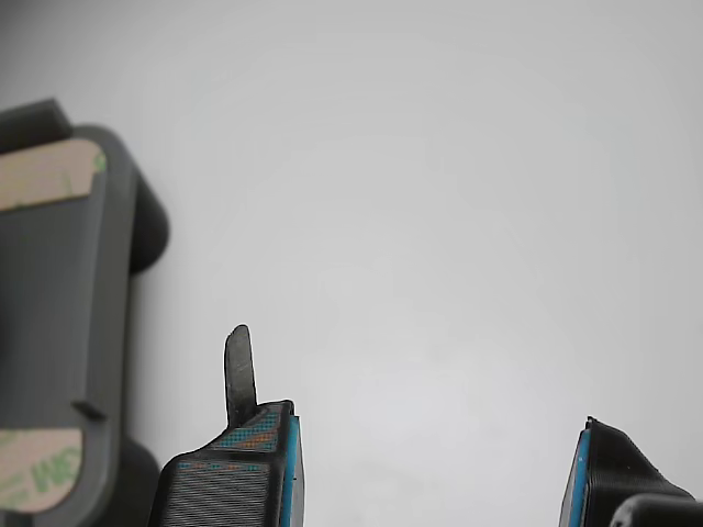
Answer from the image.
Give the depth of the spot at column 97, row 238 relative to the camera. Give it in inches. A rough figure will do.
About 10 in from the camera.
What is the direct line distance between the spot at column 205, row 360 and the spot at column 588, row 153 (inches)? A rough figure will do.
My estimate is 7 in.
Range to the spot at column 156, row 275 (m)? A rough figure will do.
I'd estimate 0.32 m.
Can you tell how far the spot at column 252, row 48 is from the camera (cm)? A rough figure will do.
It's about 37 cm away.
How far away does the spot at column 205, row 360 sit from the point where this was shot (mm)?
It's roughly 299 mm from the lens.
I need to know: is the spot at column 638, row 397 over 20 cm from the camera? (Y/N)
Y.
